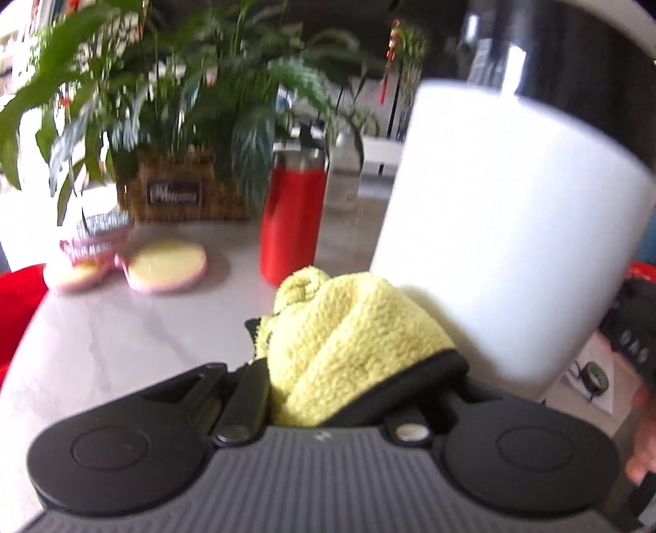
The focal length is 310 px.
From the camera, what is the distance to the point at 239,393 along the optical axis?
2.98 inches

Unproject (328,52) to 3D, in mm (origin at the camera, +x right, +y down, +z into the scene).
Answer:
(3, -263, 289)

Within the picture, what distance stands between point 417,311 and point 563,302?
0.170 feet

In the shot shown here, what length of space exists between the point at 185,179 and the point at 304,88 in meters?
0.242

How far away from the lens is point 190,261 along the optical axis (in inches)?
14.19

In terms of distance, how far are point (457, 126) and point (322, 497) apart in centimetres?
10.5

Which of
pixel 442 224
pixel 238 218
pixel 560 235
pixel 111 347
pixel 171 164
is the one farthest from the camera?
pixel 238 218

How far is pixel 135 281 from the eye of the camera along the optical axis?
0.313 meters

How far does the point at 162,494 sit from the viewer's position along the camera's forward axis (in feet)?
0.123

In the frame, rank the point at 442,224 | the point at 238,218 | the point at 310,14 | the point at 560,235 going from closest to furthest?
the point at 560,235
the point at 442,224
the point at 238,218
the point at 310,14

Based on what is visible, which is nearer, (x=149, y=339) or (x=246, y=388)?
(x=246, y=388)

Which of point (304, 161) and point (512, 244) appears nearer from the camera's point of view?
point (512, 244)

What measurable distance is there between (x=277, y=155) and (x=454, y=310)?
0.829 ft

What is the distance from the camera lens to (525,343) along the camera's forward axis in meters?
0.088

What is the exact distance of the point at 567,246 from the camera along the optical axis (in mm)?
72

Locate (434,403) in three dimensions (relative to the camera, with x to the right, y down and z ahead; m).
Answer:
(0.030, 0.035, 0.074)

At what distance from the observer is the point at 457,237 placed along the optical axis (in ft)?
0.304

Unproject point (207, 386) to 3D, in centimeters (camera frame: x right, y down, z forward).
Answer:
(-3.3, 3.1, 7.7)

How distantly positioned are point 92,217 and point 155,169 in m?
0.125

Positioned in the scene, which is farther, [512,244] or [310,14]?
[310,14]

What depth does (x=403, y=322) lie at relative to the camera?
0.085 m

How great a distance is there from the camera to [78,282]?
286mm

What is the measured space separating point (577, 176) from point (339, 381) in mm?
92
